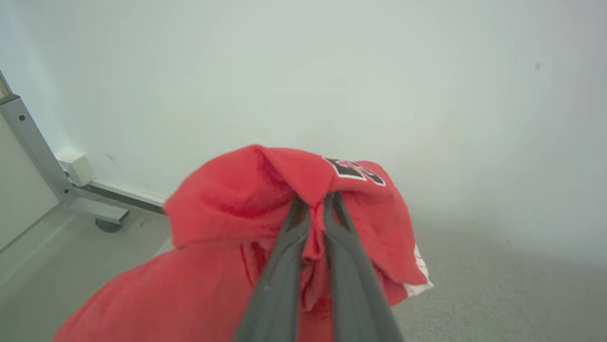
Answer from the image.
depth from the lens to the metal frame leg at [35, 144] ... 24.2 in.
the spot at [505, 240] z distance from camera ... 19.8 in.
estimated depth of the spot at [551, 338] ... 10.2 in.
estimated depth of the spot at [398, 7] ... 14.3 in.
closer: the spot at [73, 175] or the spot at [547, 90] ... The spot at [547, 90].
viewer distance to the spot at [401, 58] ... 15.5 in.
